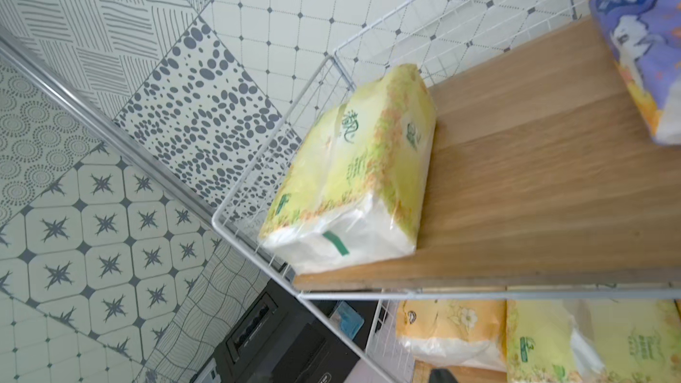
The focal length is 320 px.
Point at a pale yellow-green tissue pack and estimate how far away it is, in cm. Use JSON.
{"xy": [343, 217], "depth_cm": 16.0}
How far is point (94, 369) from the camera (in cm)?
60.6
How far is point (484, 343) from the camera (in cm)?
24.1
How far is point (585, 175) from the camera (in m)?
0.14
